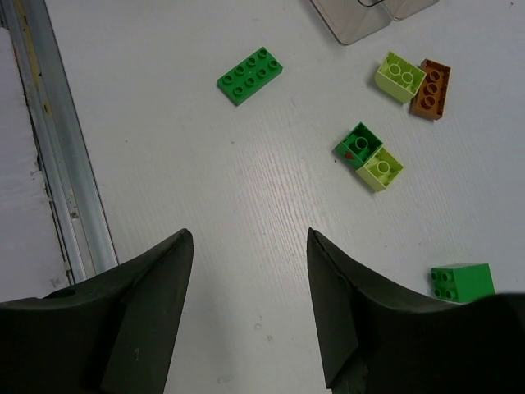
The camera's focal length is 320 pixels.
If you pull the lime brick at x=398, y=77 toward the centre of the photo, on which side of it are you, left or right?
left
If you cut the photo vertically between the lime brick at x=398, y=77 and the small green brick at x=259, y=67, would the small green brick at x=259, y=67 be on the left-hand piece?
yes
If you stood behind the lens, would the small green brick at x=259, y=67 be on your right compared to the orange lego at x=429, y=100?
no
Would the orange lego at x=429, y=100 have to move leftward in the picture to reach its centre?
yes
